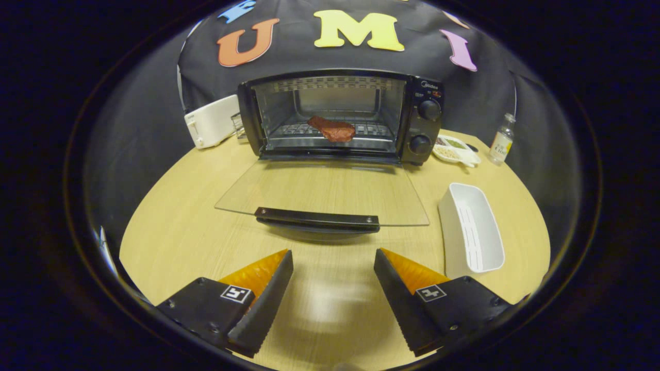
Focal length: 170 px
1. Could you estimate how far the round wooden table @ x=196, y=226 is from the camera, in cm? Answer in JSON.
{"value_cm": 20}
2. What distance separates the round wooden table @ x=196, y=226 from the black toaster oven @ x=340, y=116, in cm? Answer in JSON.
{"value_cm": 47}
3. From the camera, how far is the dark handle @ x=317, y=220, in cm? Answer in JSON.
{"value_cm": 17}
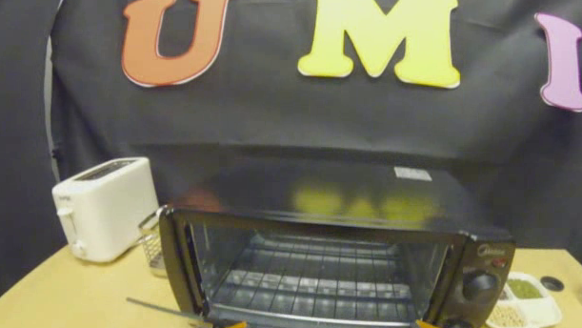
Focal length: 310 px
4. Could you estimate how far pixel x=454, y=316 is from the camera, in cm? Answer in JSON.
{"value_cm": 24}
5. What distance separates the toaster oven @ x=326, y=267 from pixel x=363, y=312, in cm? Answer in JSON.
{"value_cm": 11}
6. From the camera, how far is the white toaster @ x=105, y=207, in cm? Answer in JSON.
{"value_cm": 46}
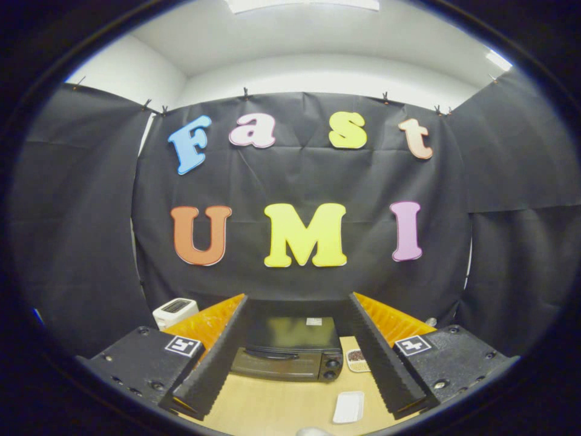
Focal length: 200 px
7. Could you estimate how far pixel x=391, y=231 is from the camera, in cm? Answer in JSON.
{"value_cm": 77}
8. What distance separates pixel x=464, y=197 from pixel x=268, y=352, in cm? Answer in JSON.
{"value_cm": 119}
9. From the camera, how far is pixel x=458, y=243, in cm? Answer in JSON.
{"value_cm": 71}
